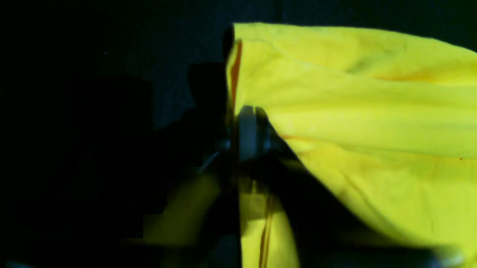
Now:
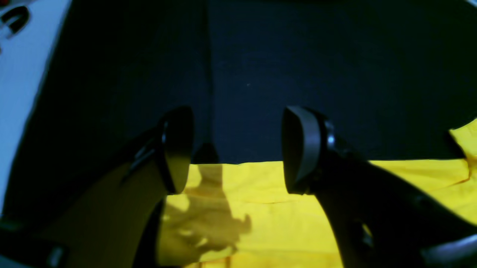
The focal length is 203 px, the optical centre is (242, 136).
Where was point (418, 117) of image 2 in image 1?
out of view
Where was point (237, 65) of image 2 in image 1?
out of view
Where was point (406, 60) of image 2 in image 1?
out of view
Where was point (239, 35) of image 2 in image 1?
out of view
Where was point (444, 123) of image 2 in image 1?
out of view
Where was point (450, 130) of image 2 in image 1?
out of view
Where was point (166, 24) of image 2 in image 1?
out of view
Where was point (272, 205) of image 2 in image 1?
[383, 89]
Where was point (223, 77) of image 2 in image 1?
out of view
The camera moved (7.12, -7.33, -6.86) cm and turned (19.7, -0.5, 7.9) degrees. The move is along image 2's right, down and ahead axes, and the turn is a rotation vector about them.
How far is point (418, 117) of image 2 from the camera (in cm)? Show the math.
Match in image 1: out of view, so can't triangulate
Depth by eye: about 32.9 cm
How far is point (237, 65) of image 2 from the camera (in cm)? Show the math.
Match in image 1: out of view, so can't triangulate
Depth by eye: about 32.9 cm
